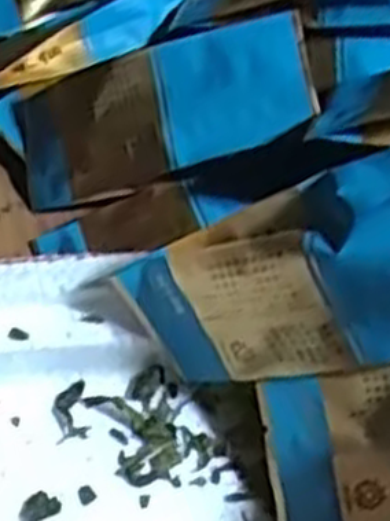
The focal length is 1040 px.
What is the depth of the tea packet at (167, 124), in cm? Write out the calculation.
Edge pixels: (26, 158), (306, 57)
Physical span ~ 12.7 cm
Span in the image = sqrt((306 - 26)**2 + (158 - 57)**2) = 298 px
Depth = focal length * physical span / span in the image = 1040 * 12.7 / 298 = 44.3 cm
